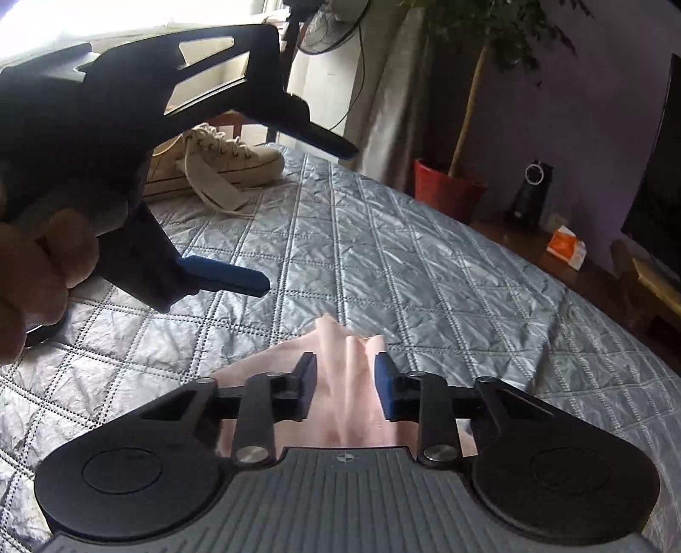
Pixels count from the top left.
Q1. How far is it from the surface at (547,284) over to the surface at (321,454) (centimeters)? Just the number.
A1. 42.2

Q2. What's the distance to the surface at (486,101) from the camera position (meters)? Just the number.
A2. 1.041

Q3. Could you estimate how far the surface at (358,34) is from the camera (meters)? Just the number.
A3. 0.853

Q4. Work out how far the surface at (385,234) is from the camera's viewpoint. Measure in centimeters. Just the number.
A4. 39.8

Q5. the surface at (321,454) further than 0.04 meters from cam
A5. yes

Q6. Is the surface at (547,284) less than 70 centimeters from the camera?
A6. yes

